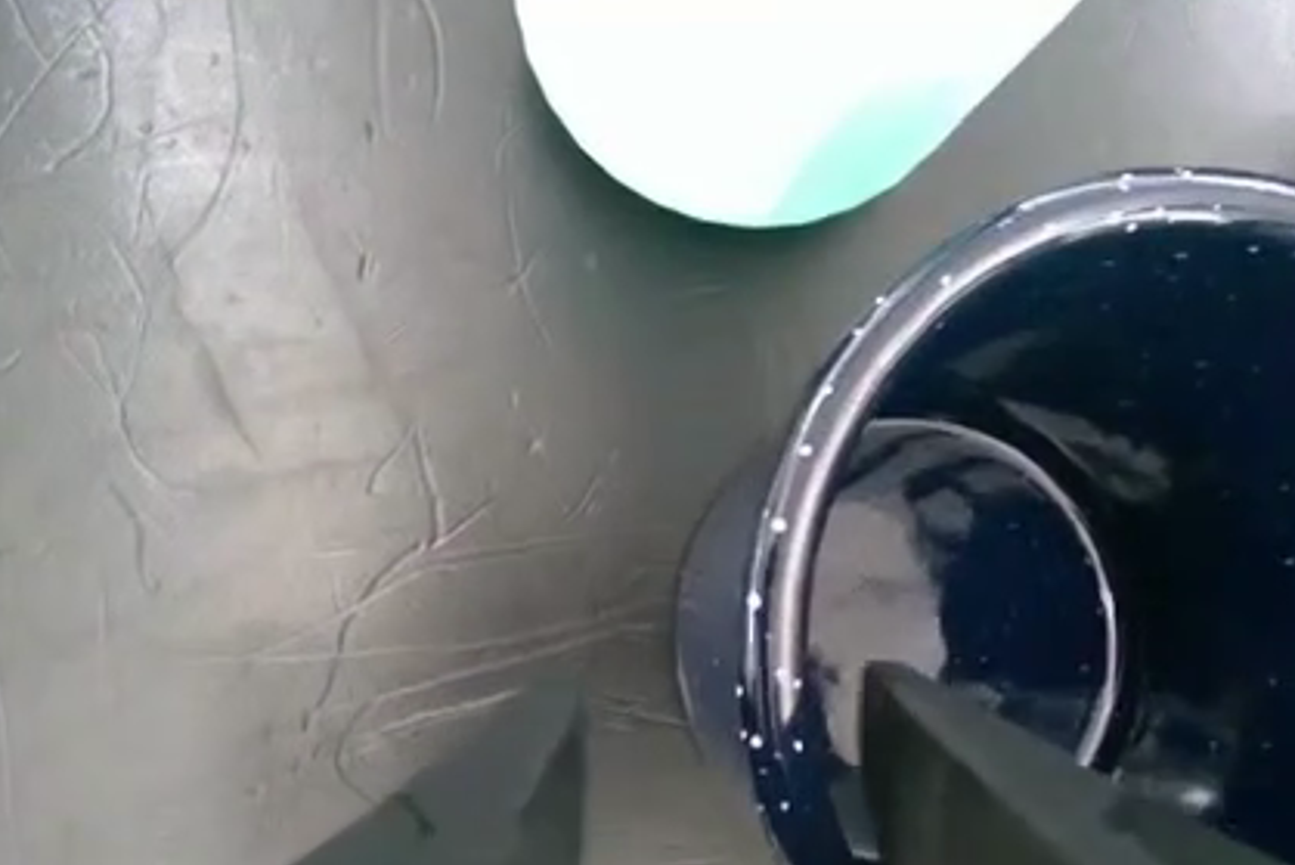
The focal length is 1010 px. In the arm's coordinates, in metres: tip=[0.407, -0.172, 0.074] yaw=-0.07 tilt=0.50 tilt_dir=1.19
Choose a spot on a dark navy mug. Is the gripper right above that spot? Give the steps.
Dark navy mug: pixel (1191, 482)
Spot straight below the gripper: (729, 714)
Offset right in the picture ≈ 0.090 m
Offset up in the picture ≈ 0.035 m
Picture right, in the arm's axes = (cos(yaw), sin(yaw)) = (cos(-0.07), sin(-0.07)) = (0.998, -0.070)
Picture up, in the arm's axes = (-sin(yaw), cos(yaw)) = (0.070, 0.998)
Move = offset right · picture right + offset up · picture up = 0.090 · (0.998, -0.070) + 0.035 · (0.070, 0.998) = (0.092, 0.029) m
New position = tip + move = (0.407, -0.172) + (0.092, 0.029) = (0.499, -0.143) m
Distance to move = √(0.092² + 0.029²) = 0.096 m
Lined up (within 0.02 m)? 0.096 ≥ 0.02, so no
